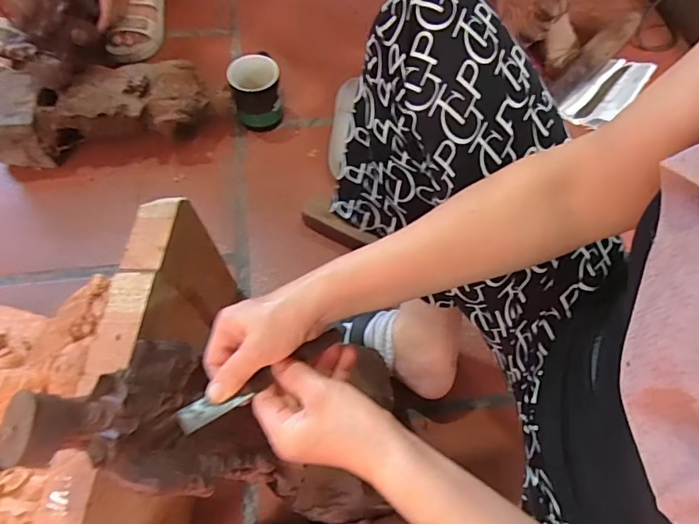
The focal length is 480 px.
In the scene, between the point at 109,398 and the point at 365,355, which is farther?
the point at 365,355

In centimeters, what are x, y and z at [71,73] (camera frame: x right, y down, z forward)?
(-42.7, -29.1, 73.8)

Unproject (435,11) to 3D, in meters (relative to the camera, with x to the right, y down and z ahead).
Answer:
(0.070, -0.205, 0.392)

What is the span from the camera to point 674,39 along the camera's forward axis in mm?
977

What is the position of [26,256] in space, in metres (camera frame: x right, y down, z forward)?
(-0.476, -0.008, 0.706)

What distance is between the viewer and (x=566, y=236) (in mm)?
335

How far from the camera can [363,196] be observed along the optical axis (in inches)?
21.23

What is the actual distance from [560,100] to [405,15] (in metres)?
0.606

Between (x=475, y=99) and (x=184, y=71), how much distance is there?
0.577 meters

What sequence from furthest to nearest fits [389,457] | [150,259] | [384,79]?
[150,259]
[384,79]
[389,457]

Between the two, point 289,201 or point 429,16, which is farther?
point 289,201

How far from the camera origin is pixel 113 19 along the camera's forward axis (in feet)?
2.768

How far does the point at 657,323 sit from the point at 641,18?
1.047m

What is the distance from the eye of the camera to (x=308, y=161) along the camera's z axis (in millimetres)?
812

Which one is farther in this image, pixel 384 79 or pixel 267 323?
pixel 384 79

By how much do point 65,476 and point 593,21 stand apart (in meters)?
1.199

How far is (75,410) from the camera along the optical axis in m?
0.330

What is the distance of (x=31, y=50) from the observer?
26.09 inches

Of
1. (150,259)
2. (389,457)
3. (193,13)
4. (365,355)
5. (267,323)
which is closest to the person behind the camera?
(389,457)

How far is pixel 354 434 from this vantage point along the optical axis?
32.6 centimetres

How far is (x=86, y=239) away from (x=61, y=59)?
271 mm

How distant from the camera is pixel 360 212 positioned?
54.8cm

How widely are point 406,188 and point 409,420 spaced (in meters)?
0.327
